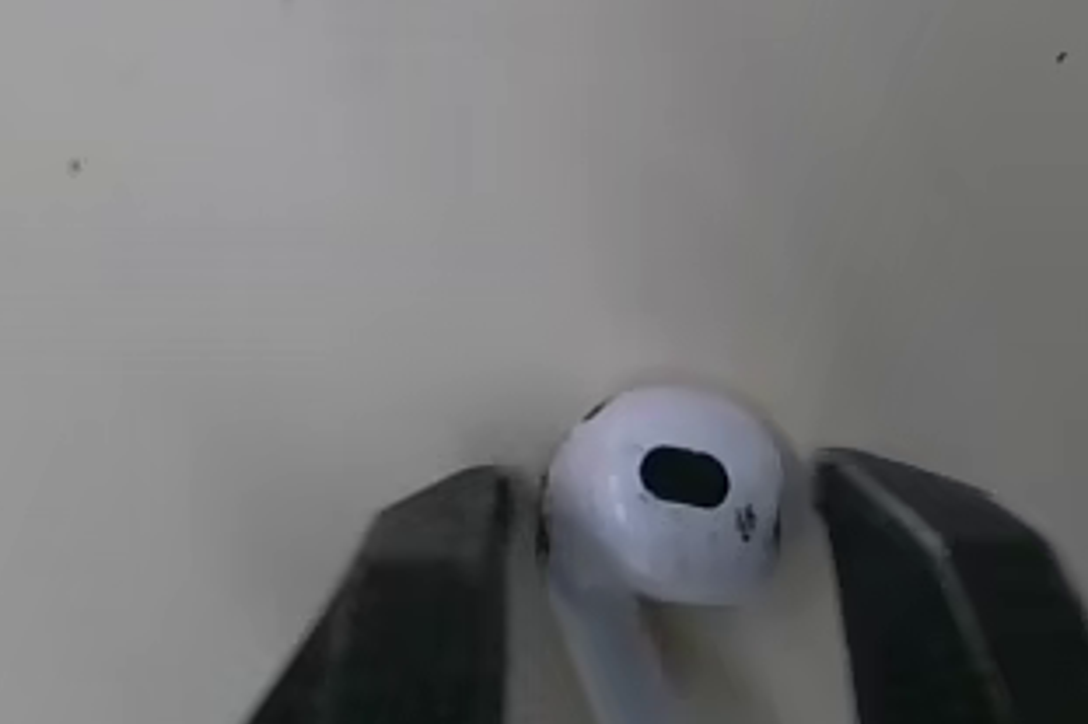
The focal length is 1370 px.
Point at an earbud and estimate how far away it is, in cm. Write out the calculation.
Location: (662, 494)
Opposite edges: (584, 688), (715, 398)
Apparent size = sqrt((715 - 584)**2 + (688 - 398)**2) = 318 px
Actual size ~ 2.3 cm
Distance = focal length * actual size / apparent size = 1370 * 2.3 / 318 = 9.9 cm
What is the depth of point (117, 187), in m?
0.100
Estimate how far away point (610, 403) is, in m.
0.099
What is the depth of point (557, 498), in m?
0.099
